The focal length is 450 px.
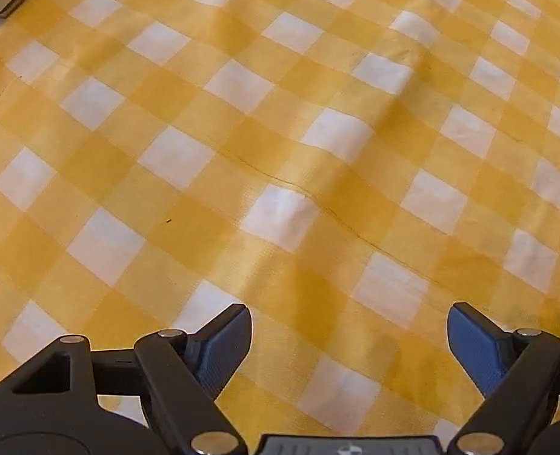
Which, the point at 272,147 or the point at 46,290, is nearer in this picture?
the point at 46,290

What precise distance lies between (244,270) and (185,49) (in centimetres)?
13.8

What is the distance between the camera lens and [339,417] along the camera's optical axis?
0.18 metres

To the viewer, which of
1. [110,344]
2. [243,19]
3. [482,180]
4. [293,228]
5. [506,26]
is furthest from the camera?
[506,26]

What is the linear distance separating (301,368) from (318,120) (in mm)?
127

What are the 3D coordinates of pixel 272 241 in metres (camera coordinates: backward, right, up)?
(-0.204, -0.003, -0.006)

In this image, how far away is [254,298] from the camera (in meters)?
0.20

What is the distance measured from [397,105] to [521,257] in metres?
0.11

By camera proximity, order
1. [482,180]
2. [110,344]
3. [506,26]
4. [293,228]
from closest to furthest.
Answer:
[110,344] < [293,228] < [482,180] < [506,26]

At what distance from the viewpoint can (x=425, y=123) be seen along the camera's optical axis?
0.803 feet

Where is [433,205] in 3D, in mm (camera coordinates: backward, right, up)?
(-225, 79, 11)

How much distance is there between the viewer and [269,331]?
190mm

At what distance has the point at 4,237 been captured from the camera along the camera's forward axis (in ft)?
0.65

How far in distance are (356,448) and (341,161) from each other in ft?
0.59

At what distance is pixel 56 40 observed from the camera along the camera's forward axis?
24.6 centimetres

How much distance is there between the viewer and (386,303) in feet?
0.66

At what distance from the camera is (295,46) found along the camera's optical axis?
0.847 feet

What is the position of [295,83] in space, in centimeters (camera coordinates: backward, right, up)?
(-24.7, 0.7, 8.1)

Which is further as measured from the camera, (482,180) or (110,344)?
(482,180)

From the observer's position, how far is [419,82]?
256 millimetres

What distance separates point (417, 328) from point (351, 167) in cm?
8.7

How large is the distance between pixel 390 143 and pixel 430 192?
0.114 feet

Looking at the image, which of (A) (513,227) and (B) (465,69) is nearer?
(A) (513,227)
